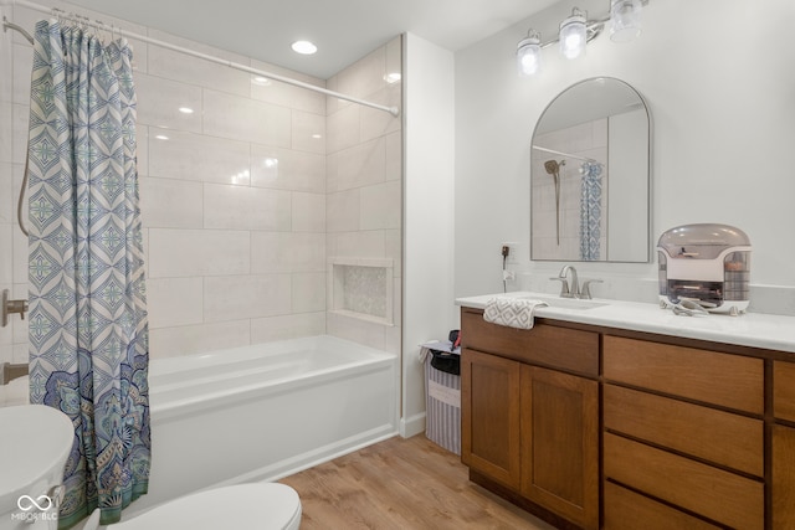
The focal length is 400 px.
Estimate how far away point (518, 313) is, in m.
1.79
